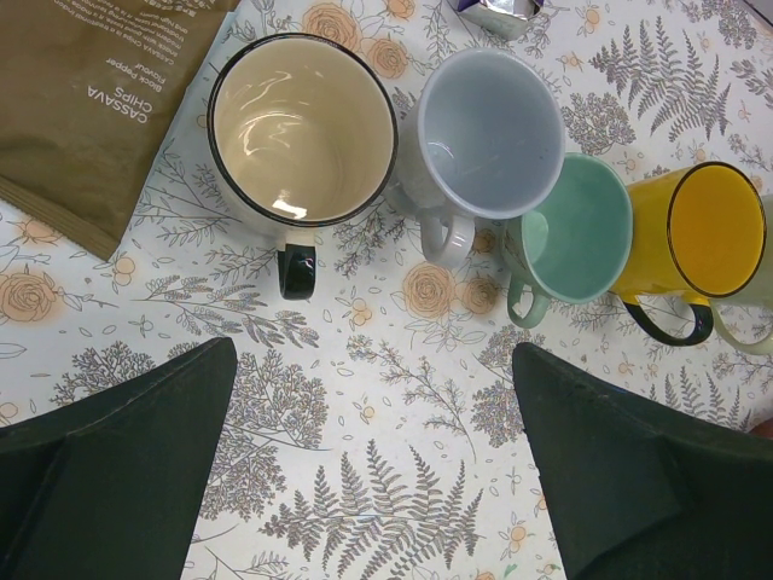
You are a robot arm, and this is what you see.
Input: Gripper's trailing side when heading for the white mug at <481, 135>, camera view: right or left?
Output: Left
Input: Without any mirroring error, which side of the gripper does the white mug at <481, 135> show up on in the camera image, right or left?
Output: Right
